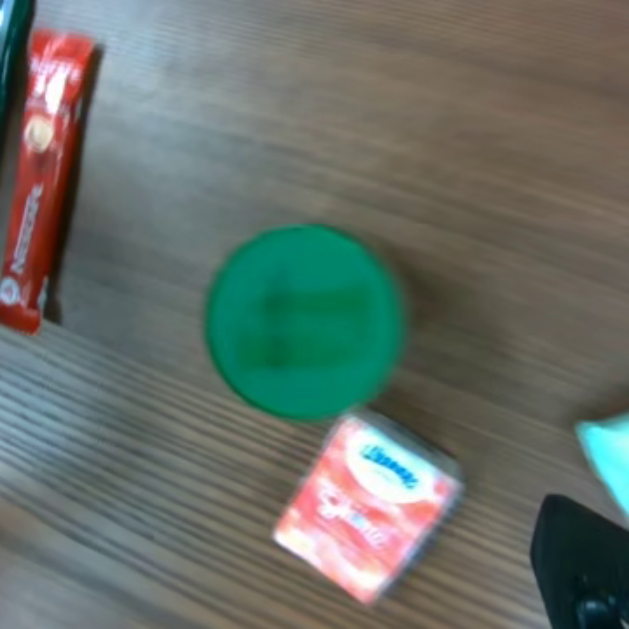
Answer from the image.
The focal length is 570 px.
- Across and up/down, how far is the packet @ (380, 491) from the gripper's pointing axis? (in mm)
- It's 52 mm right and 102 mm down in the gripper's frame.
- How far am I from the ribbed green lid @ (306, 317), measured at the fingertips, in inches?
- 3.9 in away.
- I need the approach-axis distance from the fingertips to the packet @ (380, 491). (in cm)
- The packet @ (380, 491): 12.1 cm.
